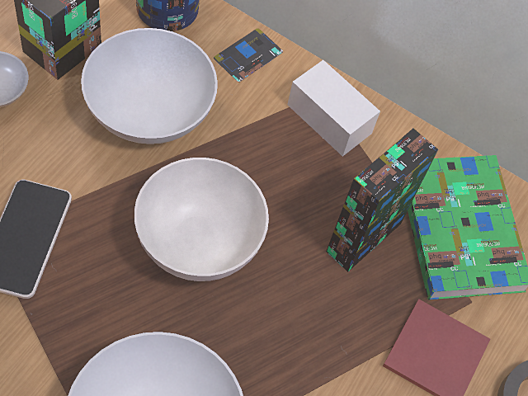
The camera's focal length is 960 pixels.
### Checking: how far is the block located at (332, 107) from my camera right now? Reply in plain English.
1.24 meters from the camera.

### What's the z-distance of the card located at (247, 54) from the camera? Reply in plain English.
Its depth is about 1.34 meters.

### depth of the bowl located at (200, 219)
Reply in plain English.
1.20 meters, roughly.

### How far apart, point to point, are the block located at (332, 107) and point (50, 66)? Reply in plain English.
Looks like 0.38 meters.

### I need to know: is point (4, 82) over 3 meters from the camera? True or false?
false

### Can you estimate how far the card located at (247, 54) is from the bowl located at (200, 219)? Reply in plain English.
approx 0.27 meters

